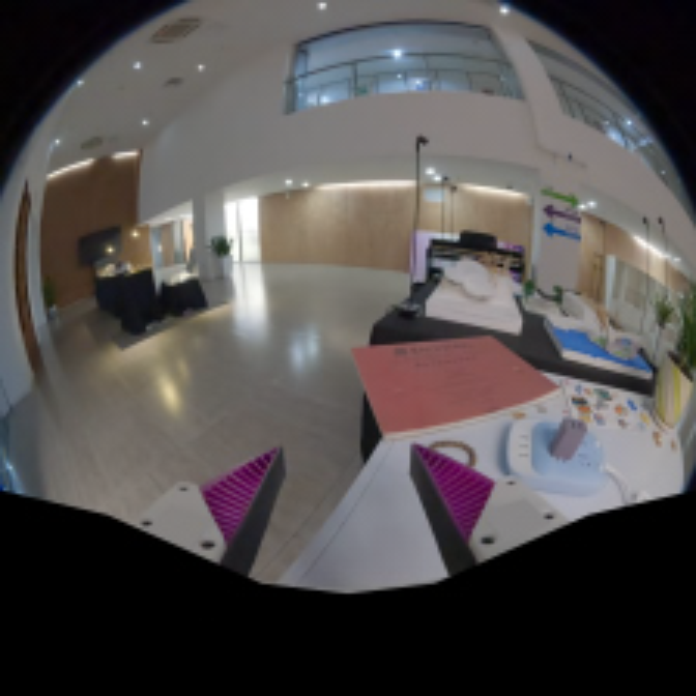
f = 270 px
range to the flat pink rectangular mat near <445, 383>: 0.5 m
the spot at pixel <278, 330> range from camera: 2.8 m
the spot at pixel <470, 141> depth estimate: 2.3 m
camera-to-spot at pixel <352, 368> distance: 2.1 m
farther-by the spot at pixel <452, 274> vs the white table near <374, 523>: 0.7 m
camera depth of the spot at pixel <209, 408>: 1.6 m
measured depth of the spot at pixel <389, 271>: 5.4 m
